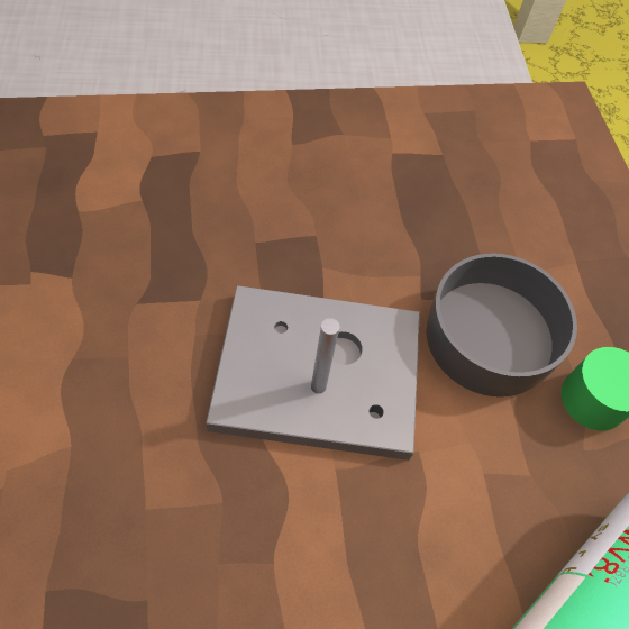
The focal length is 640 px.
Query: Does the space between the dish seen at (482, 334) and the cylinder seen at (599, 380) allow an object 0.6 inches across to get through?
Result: no
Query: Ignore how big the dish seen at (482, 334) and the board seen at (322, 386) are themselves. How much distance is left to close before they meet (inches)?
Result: 0.2 inches
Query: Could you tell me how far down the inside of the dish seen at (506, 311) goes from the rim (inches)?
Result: 0.9 inches
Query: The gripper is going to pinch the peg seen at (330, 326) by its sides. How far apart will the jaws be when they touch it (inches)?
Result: 0.3 inches
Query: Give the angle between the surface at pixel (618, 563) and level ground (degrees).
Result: 49°
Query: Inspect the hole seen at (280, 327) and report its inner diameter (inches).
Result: 0.3 inches
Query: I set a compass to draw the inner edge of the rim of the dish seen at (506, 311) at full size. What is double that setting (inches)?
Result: 2.6 inches
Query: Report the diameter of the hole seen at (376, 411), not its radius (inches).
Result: 0.3 inches
